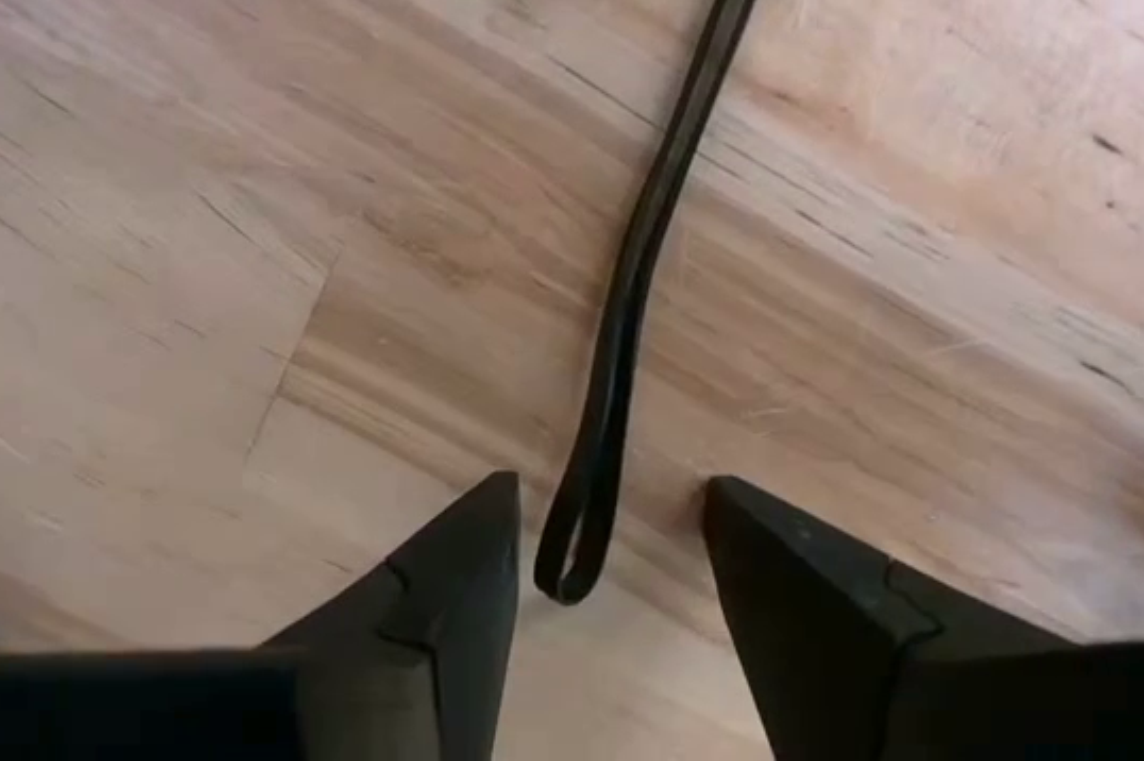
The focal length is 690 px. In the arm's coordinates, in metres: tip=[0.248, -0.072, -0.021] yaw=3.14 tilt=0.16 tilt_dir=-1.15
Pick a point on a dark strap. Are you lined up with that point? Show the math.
Dark strap: pixel (617, 339)
Spot straight below the gripper: (628, 496)
Error right in the image ~ -0.002 m
Error up in the image ~ 0.025 m
Image right, in the arm's axes = (cos(yaw), sin(yaw)) = (cos(3.14), sin(3.14)) = (-1.000, 0.002)
Image up, in the arm's axes = (-sin(yaw), cos(yaw)) = (-0.002, -1.000)
Move = error right * image right + error up * image up = -0.002 * (-1.000, 0.002) + 0.025 * (-0.002, -1.000) = (0.002, -0.025) m
Goal = tip + move = (0.248, -0.072) + (0.002, -0.025) = (0.250, -0.097) m
Length of the move = sqrt(0.002**2 + (-0.025)**2) = 0.025 m
Lined up (within 0.02 m)? 0.025 >= 0.02, so no
